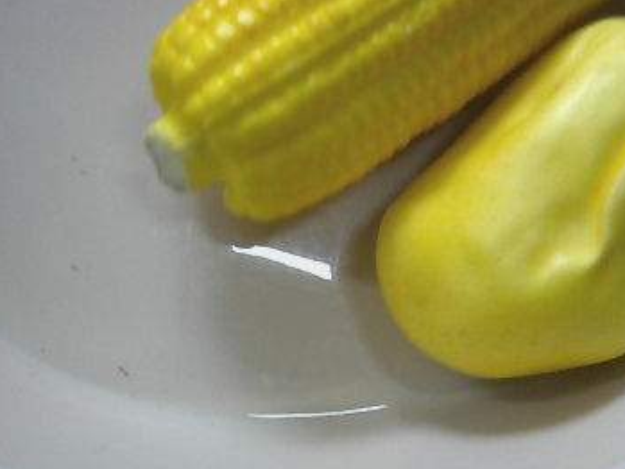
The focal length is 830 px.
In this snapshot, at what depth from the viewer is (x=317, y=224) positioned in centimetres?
20.4

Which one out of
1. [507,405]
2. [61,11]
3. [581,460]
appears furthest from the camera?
[61,11]

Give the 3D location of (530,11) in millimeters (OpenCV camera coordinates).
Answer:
(45, -47, 183)

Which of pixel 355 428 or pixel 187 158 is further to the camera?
pixel 355 428

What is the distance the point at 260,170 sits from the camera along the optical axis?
16.2 cm

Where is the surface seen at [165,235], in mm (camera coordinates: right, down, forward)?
(-36, 0, 203)

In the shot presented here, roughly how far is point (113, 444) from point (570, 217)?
105 mm

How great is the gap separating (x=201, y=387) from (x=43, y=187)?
0.06 m

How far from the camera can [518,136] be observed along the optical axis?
0.17 meters

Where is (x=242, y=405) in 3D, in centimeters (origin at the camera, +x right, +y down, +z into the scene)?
(-1.7, 4.1, 19.8)

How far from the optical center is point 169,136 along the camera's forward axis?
0.529 feet

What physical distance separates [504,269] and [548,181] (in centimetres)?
1.9

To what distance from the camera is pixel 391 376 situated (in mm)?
203

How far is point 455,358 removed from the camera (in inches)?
6.60

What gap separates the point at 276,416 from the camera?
19.9 centimetres

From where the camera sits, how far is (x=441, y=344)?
0.17m

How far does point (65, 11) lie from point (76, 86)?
2.0 cm

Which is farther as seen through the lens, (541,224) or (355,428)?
(355,428)

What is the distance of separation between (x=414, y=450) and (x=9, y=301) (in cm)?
10.1

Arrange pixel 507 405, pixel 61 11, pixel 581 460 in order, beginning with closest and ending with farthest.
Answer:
1. pixel 581 460
2. pixel 507 405
3. pixel 61 11

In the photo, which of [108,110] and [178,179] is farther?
[108,110]

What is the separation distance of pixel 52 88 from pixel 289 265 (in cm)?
7.3

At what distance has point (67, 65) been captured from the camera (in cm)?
20.6
